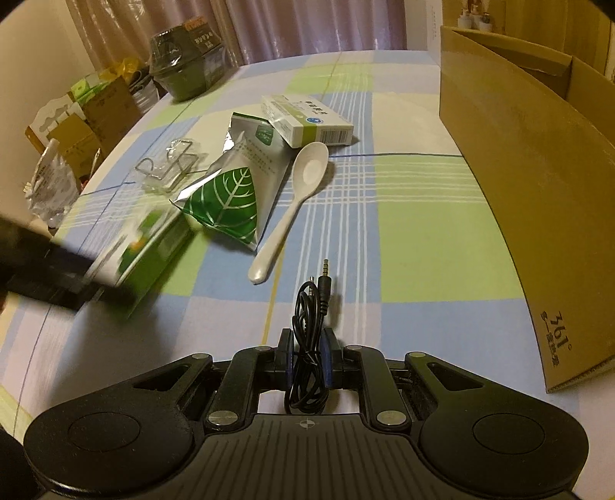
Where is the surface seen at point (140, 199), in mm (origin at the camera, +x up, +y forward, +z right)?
(85, 319, -212)

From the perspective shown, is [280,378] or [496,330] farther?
[496,330]

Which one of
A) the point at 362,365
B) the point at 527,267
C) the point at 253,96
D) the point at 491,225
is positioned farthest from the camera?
the point at 253,96

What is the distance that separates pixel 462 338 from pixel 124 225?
1.172ft

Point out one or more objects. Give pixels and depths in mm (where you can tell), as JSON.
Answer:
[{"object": "coiled black audio cable", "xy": [307, 308]}, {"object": "white medicine box", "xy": [307, 119], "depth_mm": 271}, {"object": "open cardboard box", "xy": [519, 173], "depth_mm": 151}, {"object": "dark green bowl", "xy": [184, 73], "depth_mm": 441}, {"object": "green leaf", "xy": [234, 192], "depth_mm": 227}, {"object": "white spoon", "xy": [310, 169], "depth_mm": 268}]

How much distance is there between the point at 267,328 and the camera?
0.189 metres

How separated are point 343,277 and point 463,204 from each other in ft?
0.420

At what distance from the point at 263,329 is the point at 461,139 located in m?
0.268

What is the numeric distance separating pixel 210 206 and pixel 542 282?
25.0cm

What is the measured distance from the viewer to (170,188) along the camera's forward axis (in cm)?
31.1

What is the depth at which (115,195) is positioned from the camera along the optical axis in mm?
344

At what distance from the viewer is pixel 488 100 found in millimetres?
166

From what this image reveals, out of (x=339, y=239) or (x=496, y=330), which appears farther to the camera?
(x=339, y=239)

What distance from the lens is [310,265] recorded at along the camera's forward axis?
0.213 m

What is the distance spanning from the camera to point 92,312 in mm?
226

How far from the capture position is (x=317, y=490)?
0.038m

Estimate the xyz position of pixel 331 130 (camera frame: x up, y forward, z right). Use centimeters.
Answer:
(13.9, 27.3, 2.6)

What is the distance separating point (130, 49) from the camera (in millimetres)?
1079
